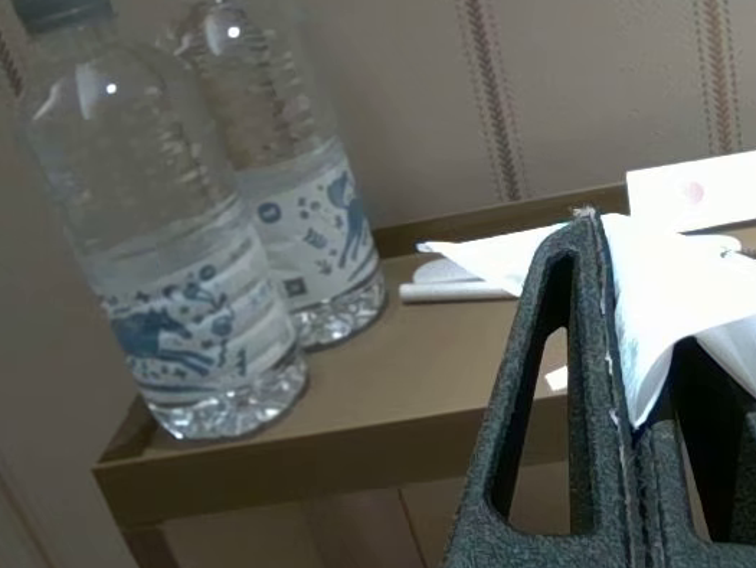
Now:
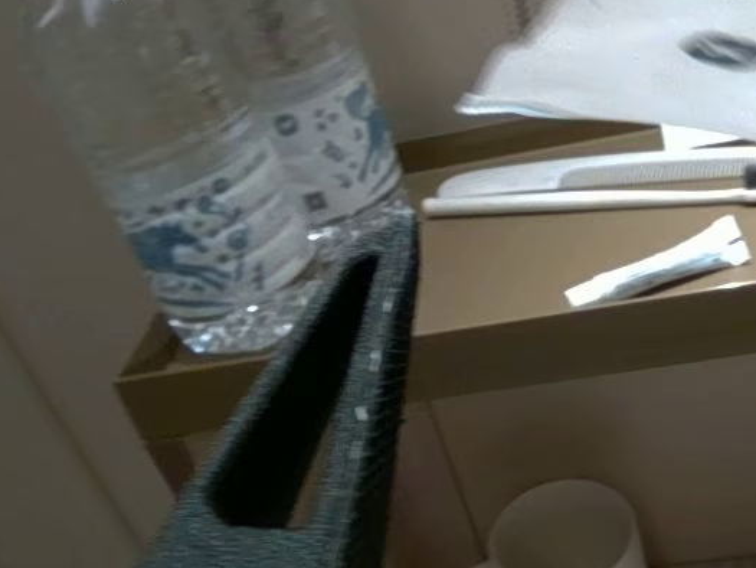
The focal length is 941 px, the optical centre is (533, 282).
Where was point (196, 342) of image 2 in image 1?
[175, 427]
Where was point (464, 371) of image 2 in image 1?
[445, 454]
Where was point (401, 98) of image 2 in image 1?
[377, 189]
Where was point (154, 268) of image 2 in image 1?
[137, 354]
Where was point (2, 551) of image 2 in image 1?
out of view
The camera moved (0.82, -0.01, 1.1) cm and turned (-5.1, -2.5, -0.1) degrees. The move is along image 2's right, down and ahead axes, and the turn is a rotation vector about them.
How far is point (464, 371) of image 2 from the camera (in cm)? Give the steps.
In image 1: (445, 454)
Lens distortion: small
Corrected for the turn = (445, 454) rotated by (5.1, 2.5, 0.1) degrees = (487, 368)
Disparity in x = 487 - 464 = 23 px
Pixels from centre = 487 - 533 = -46 px
Depth = (focal length * move right - pixels from centre * move ahead) / disparity = (941 * 0.82 - (-46) * 1.1) / 23 = (771.62 - (-50.6)) / 23 = 822.22 / 23 = 35.7 cm
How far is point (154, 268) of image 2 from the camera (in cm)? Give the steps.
In image 1: (137, 354)
Lens distortion: small
Corrected for the turn = (137, 354) rotated by (5.1, 2.5, 0.1) degrees = (185, 269)
Disparity in x = 185 - 154 = 31 px
Pixels from centre = 185 - 533 = -348 px
Depth = (focal length * move right - pixels from centre * move ahead) / disparity = (941 * 0.82 - (-348) * 1.1) / 31 = (771.62 - (-382.8)) / 31 = 1154.42 / 31 = 37.2 cm
